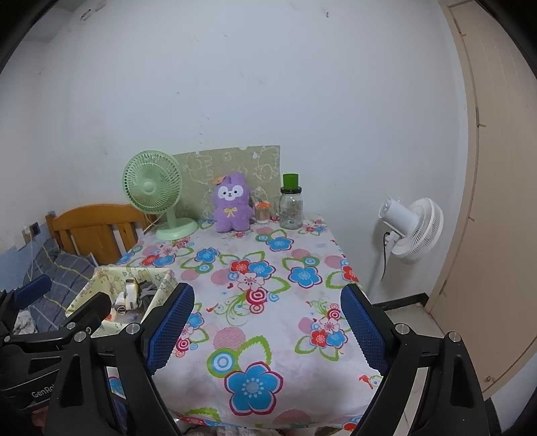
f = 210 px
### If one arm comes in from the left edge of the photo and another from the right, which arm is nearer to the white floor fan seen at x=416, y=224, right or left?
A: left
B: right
B

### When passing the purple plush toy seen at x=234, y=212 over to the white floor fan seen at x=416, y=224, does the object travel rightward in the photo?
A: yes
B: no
A

